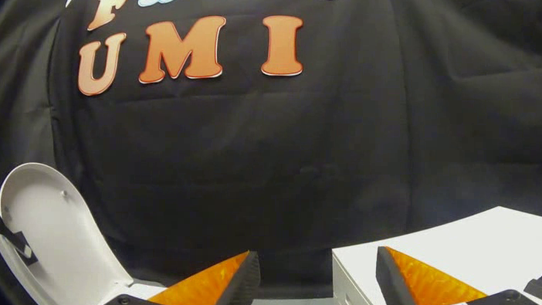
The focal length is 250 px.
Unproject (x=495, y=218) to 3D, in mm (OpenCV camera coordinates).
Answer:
(563, 200, 437)

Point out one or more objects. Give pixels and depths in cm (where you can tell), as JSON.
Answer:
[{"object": "bench", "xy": [514, 244], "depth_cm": 28.6}, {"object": "lid", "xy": [52, 236]}]

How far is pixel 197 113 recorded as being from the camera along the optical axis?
106.8 centimetres

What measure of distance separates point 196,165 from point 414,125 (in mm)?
999

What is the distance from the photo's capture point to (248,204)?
1097mm

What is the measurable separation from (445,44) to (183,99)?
119.5 centimetres

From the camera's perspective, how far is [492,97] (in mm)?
658

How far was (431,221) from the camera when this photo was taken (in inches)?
37.05

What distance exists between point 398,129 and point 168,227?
122.2 centimetres

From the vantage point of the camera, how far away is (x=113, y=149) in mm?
1097

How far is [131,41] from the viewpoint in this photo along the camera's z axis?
3.431 feet

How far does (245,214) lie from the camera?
1102mm

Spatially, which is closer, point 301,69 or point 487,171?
point 487,171

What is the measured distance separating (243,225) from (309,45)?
979 mm

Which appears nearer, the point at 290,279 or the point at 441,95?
the point at 441,95

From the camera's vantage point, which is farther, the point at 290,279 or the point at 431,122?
the point at 290,279

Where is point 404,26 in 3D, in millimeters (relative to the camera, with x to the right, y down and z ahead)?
(629, -733, 980)

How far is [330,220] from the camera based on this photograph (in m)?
1.102
